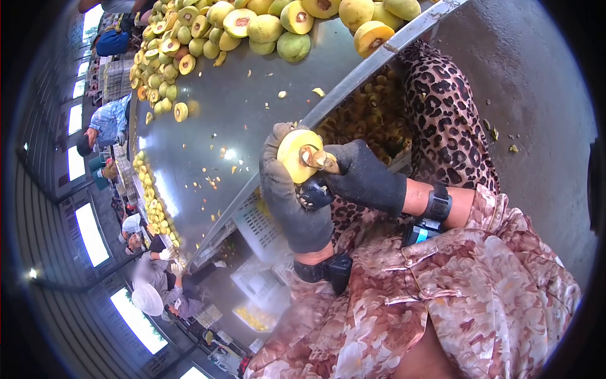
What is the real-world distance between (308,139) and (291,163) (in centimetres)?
3.6

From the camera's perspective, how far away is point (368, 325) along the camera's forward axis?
12.4 cm

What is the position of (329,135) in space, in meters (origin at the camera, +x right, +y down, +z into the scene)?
(0.065, -0.152, 0.560)

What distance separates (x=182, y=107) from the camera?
465 mm

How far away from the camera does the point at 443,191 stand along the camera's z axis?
21.1cm

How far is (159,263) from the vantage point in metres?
1.260

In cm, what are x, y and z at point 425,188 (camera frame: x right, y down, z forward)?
(15.5, 0.2, 22.3)

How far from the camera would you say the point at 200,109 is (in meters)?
0.478

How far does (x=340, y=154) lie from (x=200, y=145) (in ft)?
1.592

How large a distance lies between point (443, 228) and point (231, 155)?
0.489 m

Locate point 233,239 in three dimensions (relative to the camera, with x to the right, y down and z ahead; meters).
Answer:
(-0.570, 0.408, 1.391)

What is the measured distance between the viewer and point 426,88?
21.0 cm

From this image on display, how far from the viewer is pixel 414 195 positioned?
220mm

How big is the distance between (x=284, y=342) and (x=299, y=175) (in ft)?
0.665

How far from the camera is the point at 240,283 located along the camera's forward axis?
111.5 centimetres

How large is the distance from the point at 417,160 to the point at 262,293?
48.73 inches

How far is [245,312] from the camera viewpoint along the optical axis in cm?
139.5

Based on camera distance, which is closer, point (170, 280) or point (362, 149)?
point (362, 149)

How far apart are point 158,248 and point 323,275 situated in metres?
1.593
